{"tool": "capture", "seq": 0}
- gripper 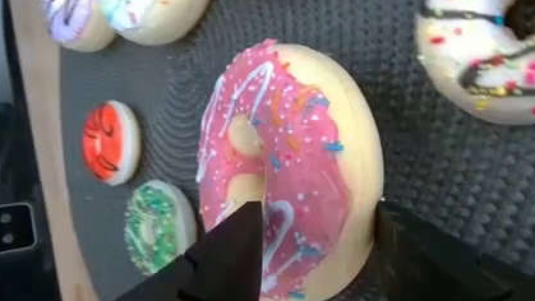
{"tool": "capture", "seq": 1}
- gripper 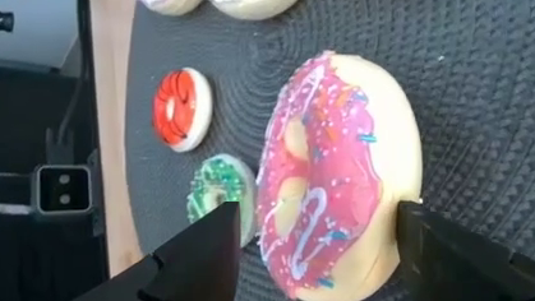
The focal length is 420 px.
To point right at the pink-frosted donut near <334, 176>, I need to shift 2mm to the right and 9mm up.
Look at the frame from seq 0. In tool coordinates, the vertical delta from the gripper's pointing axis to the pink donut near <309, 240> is 3mm down.
